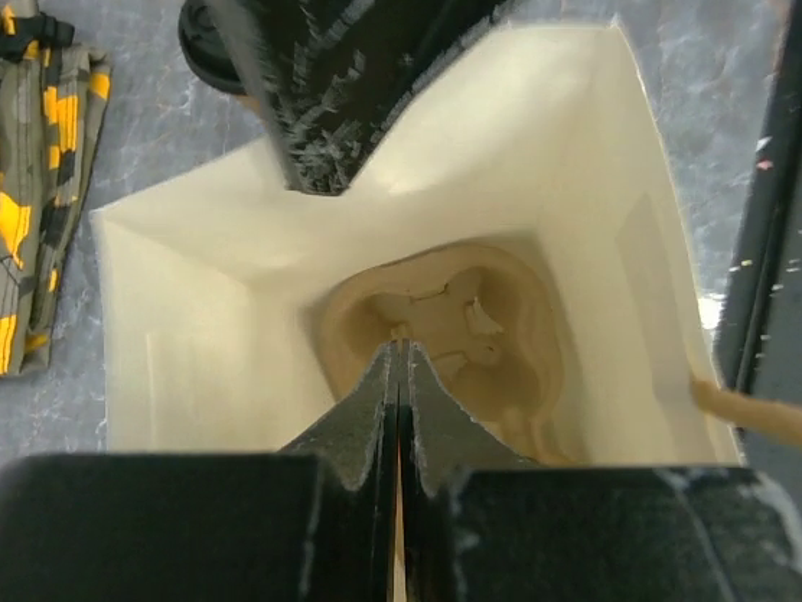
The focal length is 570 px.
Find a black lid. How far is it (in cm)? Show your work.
Location: (201, 41)
Endpoints: (183, 5), (223, 92)
Size in the image = √((223 − 183)² + (92 − 5)²) = 96 px
Physical size ≈ 5.2 cm
Distance from the camera = focal length × physical size ÷ size in the image = 570 × 5.2 ÷ 96 = 30.9 cm
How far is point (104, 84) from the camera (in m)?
0.44
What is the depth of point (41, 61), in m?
0.42
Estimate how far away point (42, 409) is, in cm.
40.4
